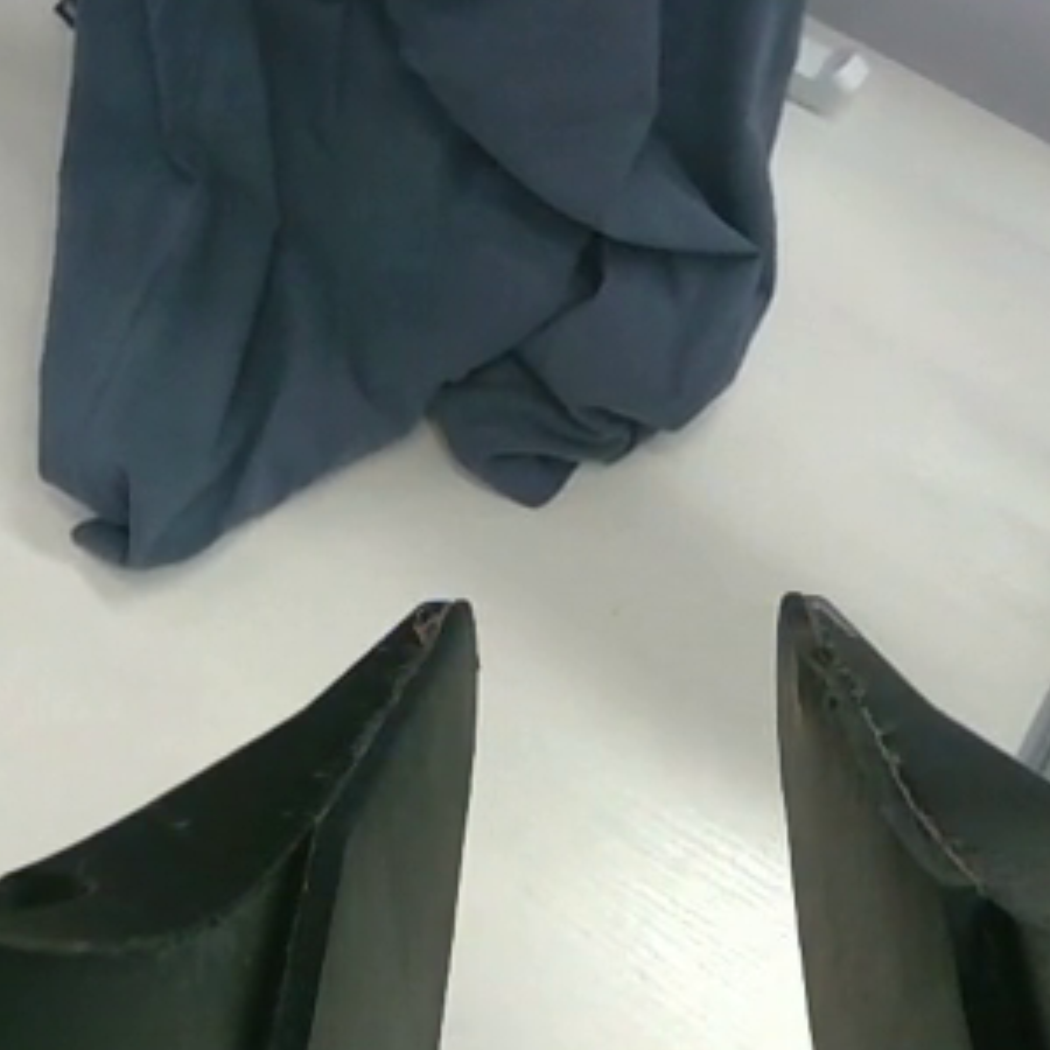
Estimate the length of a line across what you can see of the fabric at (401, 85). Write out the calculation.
Physical span ≈ 30.3 cm
Endpoints: (78, 59), (779, 116)
Apparent span = √((779 − 78)² + (116 − 59)²) = 703 px
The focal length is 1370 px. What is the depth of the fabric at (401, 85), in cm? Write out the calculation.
Distance from the camera = focal length × physical span / apparent span = 1370 × 30.3 / 703 = 59.0 cm
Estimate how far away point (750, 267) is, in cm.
60.1
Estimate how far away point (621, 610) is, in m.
0.582
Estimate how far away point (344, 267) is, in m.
0.607
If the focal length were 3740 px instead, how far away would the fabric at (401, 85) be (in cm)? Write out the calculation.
Distance from the camera = focal length × physical span / apparent span = 3740 × 30.3 / 703 = 161.2 cm
